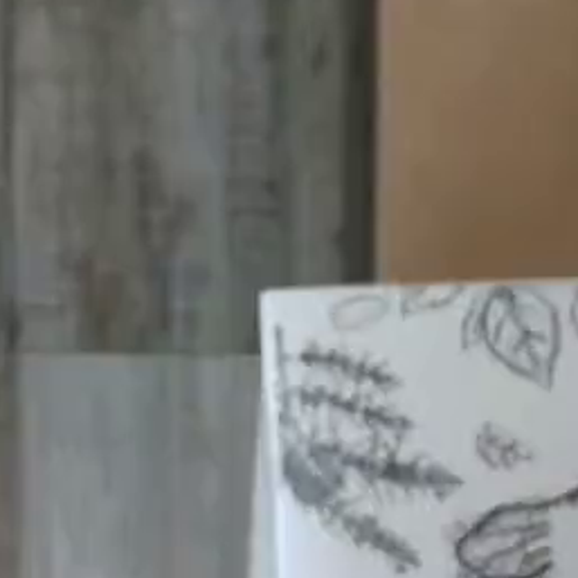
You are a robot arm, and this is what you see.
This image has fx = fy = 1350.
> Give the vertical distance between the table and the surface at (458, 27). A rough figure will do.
0 millimetres
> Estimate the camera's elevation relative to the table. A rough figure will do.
338 millimetres
